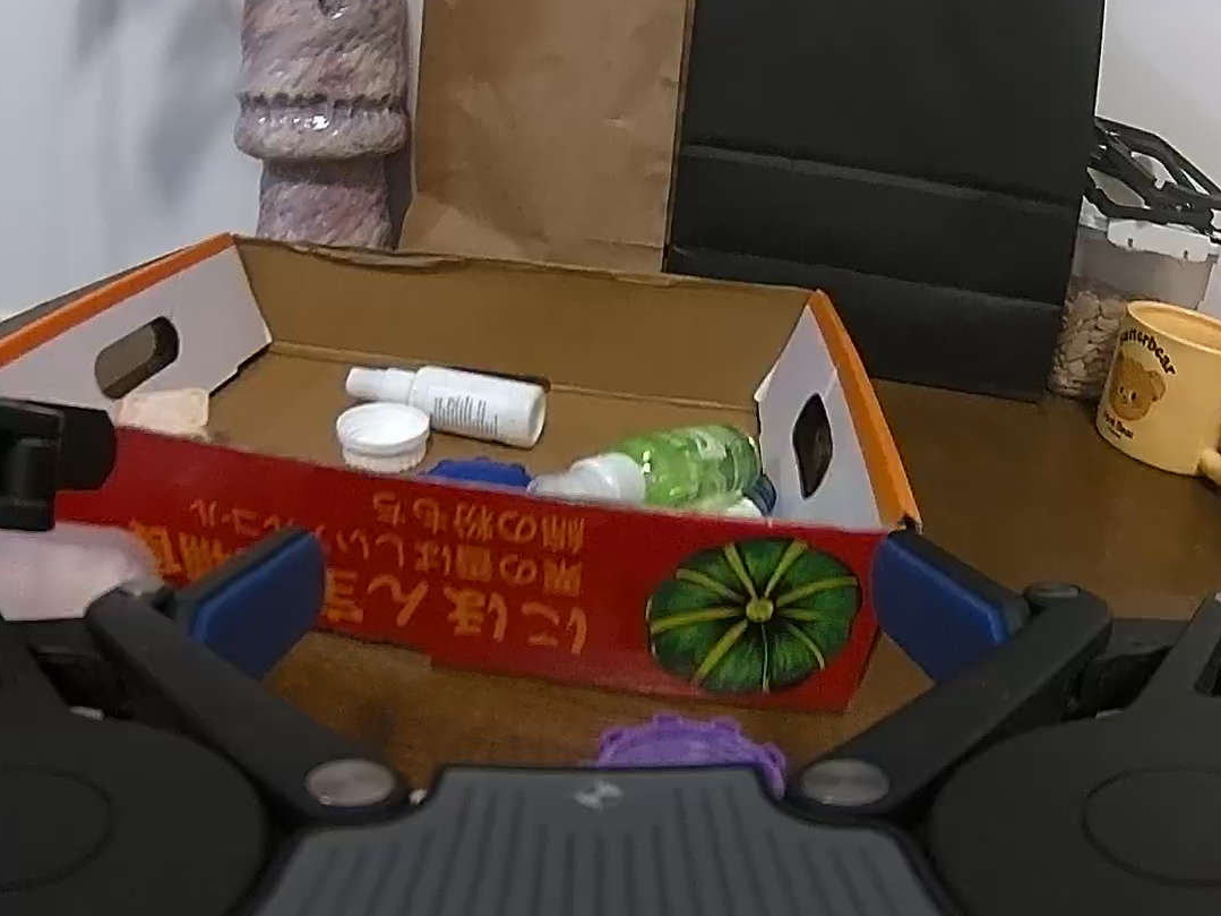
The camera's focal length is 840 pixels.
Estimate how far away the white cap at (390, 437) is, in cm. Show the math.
True span ≈ 4.0 cm
Edges: (337, 437), (428, 437)
Span in the image = 428 - 337 = 91 px
Depth = focal length · true span / span in the image = 840 · 4.0 / 91 = 36.9 cm
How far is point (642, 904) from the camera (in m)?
0.044
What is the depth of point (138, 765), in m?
0.052
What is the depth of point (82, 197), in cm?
79.5
